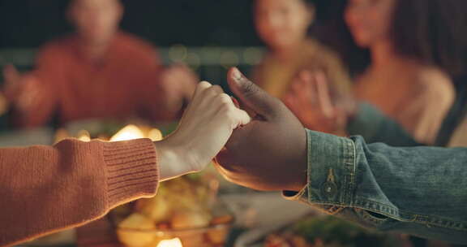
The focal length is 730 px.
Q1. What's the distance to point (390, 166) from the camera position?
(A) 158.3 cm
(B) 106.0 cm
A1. B

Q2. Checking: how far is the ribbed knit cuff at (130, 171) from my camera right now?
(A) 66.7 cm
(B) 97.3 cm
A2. B

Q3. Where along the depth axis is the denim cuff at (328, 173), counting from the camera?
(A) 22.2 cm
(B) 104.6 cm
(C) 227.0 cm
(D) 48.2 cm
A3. B

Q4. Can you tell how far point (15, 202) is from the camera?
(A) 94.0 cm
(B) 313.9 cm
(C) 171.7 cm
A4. A

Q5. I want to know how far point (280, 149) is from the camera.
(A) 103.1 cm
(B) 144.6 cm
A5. A

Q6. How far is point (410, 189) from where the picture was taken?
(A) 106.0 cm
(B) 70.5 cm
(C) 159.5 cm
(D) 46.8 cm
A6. A

